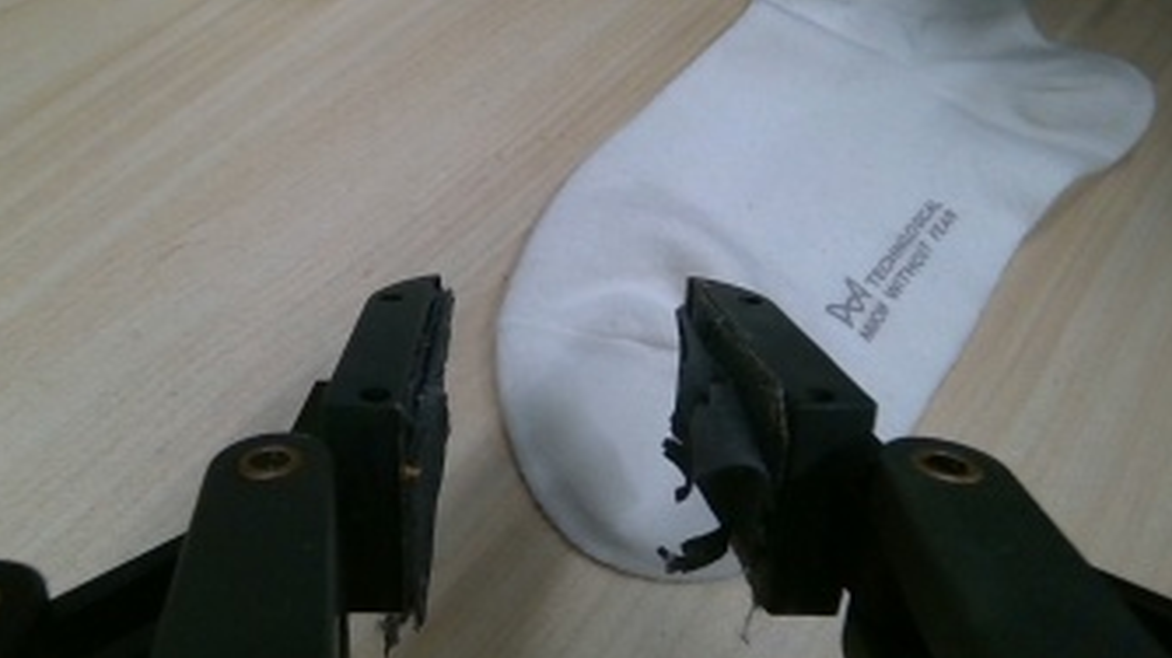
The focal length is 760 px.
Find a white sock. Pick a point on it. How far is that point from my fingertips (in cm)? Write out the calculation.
Where the fingertips would meet: at (565, 355), depth ≈ 11.4 cm
White sock: at (841, 166), depth ≈ 16.9 cm
Ahead = object depth − fingertip depth = 16.9 − 11.4 = 5.5 cm
Right of the fingertips ≈ 6.6 cm
Down from the fingertips ≈ -3.8 cm
Total distance = √(ahead² + right² + down²) = √(5.5² + 6.6² + (-3.8)²) = 9.4 cm
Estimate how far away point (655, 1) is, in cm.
18.8
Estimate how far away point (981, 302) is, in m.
0.157
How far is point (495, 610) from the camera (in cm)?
11.7
